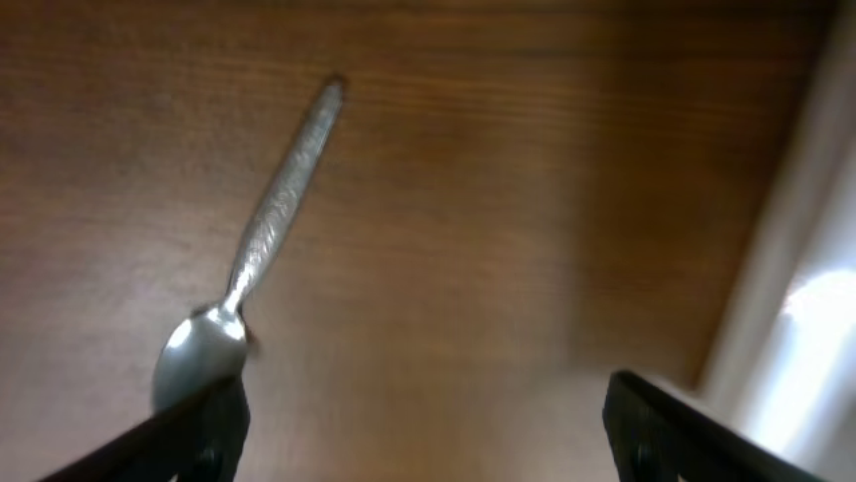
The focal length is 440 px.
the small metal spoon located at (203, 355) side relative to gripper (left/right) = left
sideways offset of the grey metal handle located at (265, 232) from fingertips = 53 mm to the left
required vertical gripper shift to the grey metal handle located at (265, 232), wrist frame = 12 mm up
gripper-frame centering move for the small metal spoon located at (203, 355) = 82 mm to the left and 35 mm down
